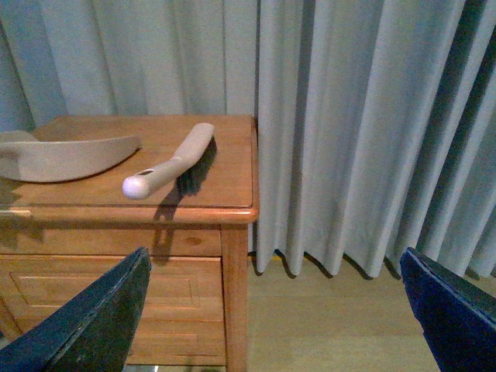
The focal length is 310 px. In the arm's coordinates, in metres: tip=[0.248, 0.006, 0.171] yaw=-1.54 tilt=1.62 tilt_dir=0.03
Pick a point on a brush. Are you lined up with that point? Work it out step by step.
Brush: pixel (167, 167)
Spot straight below the gripper: below the picture
Offset right in the picture ≈ -0.105 m
Offset up in the picture ≈ 0.255 m
Picture right, in the arm's axes = (cos(yaw), sin(yaw)) = (cos(-1.54), sin(-1.54)) = (0.031, -1.000)
Picture up, in the arm's axes = (-sin(yaw), cos(yaw)) = (1.000, 0.031)
Move = offset right × picture right + offset up × picture up = -0.105 × (0.031, -1.000) + 0.255 × (1.000, 0.031) = (0.252, 0.113) m
Goal = tip + move = (0.248, 0.006) + (0.252, 0.113) = (0.500, 0.119) m
Distance to move = √(0.252² + 0.113²) = 0.276 m
Lined up (within 0.02 m)? 0.276 ≥ 0.02, so no
